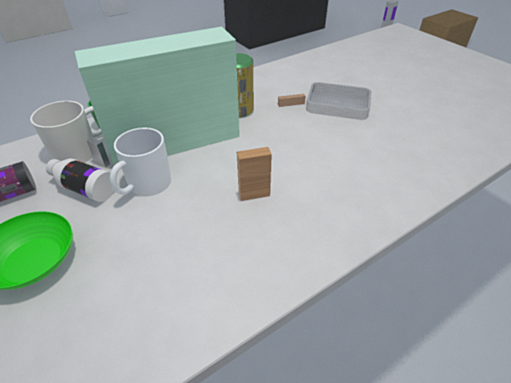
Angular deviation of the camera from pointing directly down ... 46 deg
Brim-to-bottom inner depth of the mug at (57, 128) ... 0.09 m
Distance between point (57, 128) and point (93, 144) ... 0.06 m
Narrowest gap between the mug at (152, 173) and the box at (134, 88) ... 0.02 m
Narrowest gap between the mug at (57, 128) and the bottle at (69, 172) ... 0.02 m
